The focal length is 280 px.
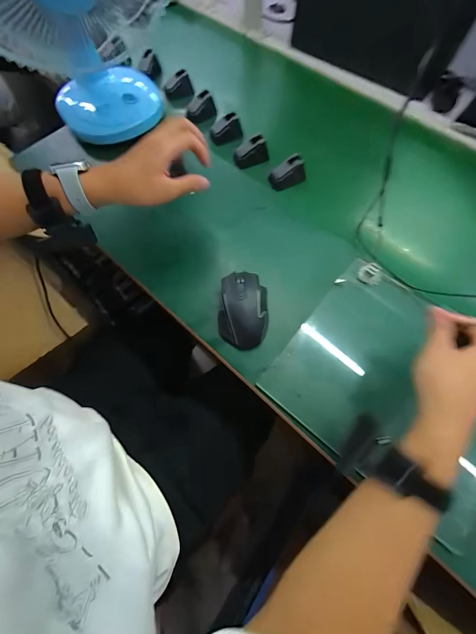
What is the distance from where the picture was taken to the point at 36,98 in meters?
1.018

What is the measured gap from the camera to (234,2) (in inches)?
34.22

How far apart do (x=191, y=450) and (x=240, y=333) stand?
23.8cm

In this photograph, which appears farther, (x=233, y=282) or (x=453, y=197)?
(x=453, y=197)

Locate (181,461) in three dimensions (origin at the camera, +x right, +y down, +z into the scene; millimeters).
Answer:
(-95, 243, 479)

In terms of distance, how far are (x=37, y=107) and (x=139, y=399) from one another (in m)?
1.187

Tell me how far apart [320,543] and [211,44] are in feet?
3.683

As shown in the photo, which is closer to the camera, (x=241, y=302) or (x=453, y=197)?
(x=241, y=302)

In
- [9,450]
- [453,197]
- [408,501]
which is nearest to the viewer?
[408,501]

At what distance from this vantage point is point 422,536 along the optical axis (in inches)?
9.01

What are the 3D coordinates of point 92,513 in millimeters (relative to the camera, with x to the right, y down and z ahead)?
(-160, 217, 318)

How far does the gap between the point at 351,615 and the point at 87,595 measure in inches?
8.63

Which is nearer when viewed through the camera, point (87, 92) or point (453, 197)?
point (87, 92)

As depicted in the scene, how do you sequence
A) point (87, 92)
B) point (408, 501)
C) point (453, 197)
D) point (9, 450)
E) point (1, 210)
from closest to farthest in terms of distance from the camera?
point (408, 501) → point (9, 450) → point (1, 210) → point (87, 92) → point (453, 197)

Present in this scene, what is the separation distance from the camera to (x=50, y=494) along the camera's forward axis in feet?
0.963

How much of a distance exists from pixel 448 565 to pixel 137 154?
61.1 cm

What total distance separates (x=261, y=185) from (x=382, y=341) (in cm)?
37.7

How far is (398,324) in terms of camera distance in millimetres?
473

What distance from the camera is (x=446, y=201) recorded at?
722mm

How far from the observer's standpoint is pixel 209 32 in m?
0.791

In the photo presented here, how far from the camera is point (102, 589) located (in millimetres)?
264

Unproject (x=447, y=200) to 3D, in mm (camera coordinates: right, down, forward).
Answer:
(550, -308, 719)

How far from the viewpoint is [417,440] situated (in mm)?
259
